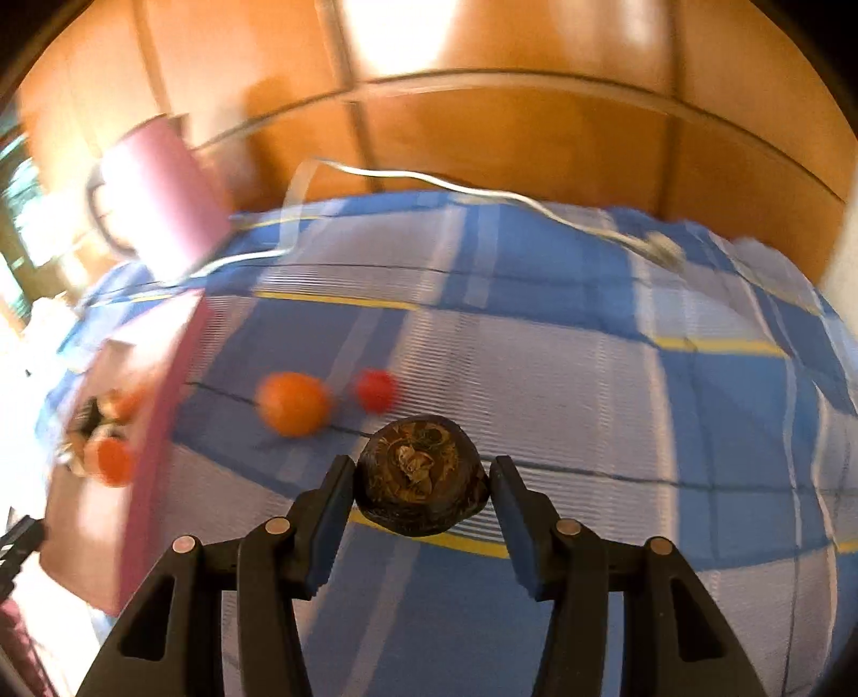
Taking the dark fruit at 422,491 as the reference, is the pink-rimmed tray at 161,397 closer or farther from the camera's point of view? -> Farther.
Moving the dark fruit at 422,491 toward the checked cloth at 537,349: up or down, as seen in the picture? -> Up.
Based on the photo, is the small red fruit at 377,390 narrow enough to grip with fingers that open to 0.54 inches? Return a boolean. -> False
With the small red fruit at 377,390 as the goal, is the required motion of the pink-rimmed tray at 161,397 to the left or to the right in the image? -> Right.
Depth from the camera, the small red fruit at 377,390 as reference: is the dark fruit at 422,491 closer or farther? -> Closer.
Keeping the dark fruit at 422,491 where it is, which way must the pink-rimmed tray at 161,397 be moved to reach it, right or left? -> Right.
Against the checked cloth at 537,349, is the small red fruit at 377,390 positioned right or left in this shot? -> Left.
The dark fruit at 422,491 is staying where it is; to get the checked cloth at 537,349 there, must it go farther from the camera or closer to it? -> Closer.
